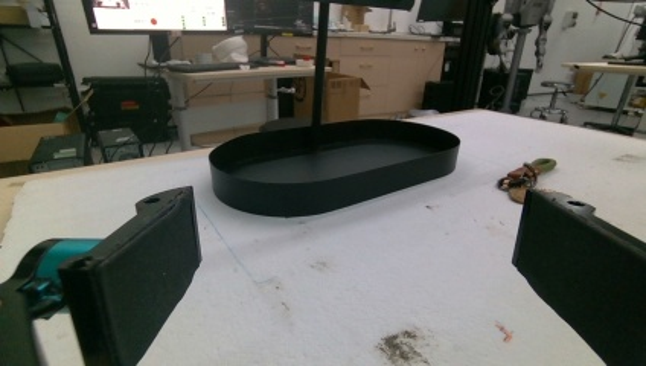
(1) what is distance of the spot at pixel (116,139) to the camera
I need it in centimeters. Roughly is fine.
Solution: 153 cm
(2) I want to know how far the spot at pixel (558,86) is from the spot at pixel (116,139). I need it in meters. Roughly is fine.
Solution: 3.96 m
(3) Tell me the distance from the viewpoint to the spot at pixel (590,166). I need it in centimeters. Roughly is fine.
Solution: 43 cm
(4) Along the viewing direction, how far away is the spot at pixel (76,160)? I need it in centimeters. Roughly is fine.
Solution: 126 cm
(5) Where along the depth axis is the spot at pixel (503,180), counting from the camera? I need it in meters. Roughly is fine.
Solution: 0.35 m
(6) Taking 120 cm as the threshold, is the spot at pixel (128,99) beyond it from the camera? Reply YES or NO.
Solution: YES
